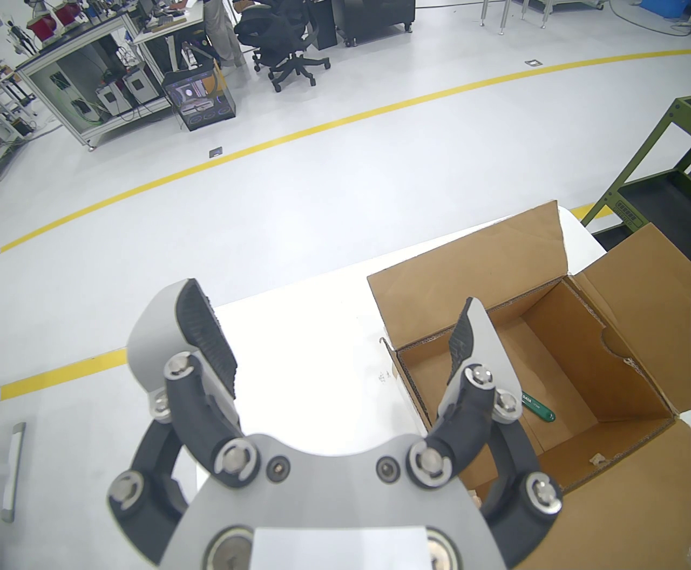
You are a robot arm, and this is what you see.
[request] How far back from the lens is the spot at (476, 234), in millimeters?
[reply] 373 mm
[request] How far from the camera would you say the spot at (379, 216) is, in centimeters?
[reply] 153.3 cm
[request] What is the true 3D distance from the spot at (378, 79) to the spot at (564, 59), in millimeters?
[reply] 1806 mm
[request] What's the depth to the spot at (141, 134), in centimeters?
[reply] 249.4 cm
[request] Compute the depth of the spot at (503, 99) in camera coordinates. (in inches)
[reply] 76.6 in
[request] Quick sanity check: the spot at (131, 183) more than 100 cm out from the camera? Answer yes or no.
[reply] yes
